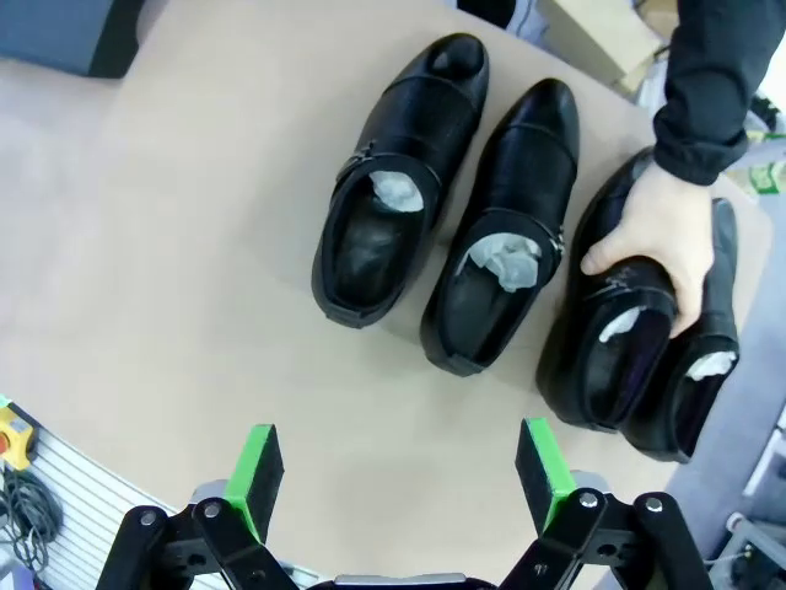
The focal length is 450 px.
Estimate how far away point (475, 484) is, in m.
0.420
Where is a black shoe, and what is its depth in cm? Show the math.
Location: (473, 316)
Opposite edges: (465, 212), (563, 247)
Apparent size = √((563 − 465)² + (247 − 212)²) = 104 px
True size ≈ 7.9 cm
Depth = focal length × true size / apparent size = 450 × 7.9 / 104 = 34.2 cm
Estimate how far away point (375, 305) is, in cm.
30.8
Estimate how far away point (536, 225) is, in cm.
30.1
